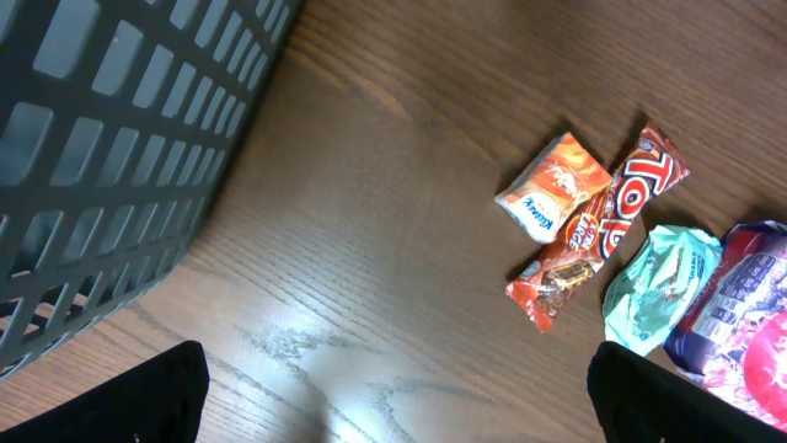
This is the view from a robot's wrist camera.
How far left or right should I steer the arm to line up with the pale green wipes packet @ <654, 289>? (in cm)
20.0 to the right
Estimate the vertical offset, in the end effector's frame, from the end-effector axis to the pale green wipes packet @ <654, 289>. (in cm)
10.9 down
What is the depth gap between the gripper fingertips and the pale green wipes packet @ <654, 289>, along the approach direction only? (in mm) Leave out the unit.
181
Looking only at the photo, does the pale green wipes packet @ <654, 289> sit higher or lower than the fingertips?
higher
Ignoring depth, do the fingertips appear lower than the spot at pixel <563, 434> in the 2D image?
no
